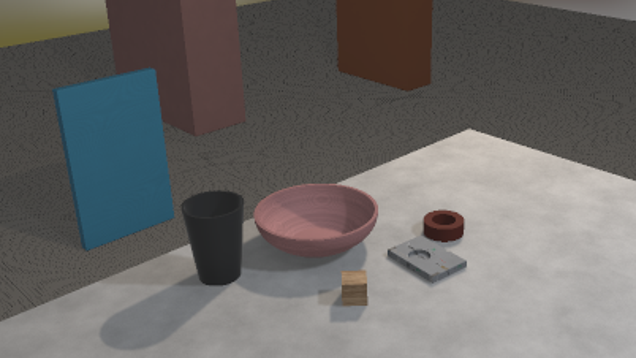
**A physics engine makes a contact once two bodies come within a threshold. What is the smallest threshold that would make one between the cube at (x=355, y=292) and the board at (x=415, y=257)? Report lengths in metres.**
0.070

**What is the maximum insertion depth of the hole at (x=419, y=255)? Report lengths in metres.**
0.005

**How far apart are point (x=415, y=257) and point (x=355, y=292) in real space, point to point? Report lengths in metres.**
0.122

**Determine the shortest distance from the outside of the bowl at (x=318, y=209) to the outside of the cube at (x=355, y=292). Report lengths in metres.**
0.045

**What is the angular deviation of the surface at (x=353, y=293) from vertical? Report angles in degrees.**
0

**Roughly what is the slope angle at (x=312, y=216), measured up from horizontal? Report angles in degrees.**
35

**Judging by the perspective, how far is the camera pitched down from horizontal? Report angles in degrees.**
25

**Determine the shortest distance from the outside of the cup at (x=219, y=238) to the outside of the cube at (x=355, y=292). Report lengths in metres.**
0.126

